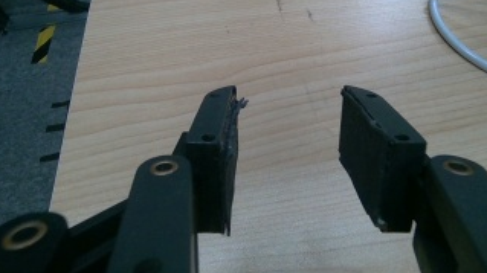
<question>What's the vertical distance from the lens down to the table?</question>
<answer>approx. 16.3 centimetres</answer>
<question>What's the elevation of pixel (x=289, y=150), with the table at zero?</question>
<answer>approx. 0.0 centimetres</answer>
